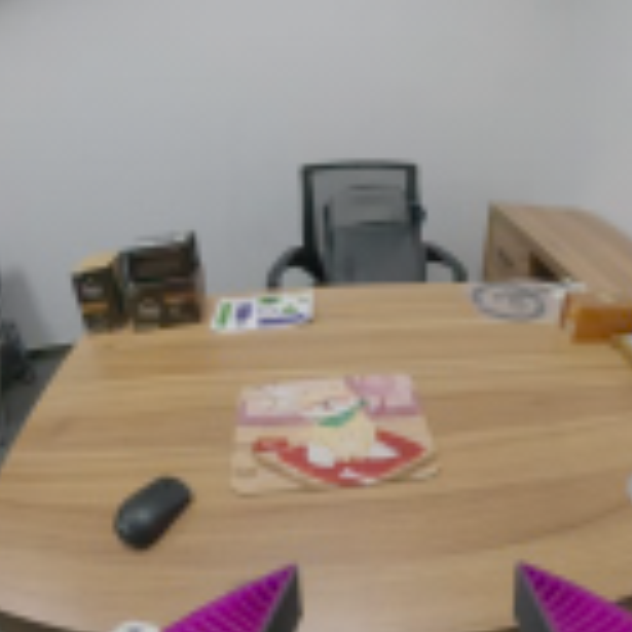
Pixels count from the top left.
How far does the small black mouse seen at (156, 511) lie from the point of view of this shot? Measure in cm. Reply in plain English.
Answer: It's roughly 45.3 cm from the lens.
What's the camera depth reading for the black office chair seen at (362, 223)? Measure in cm. Reply in plain English.
Answer: The camera is 150.2 cm from the black office chair seen at (362, 223).
Which of the two, the surface at (182, 593) or the wooden table seen at (454, 511), is further from the camera? Reply in plain English.
Answer: The wooden table seen at (454, 511) is the more distant one.
How far away from the viewer does the surface at (244, 336) sit? Measure in cm. Reply in plain English.
Answer: 81.5 cm, roughly.
Estimate how far from the lens the surface at (28, 387) is. Measure in cm. Reply in plain English.
Answer: Roughly 204.0 cm.
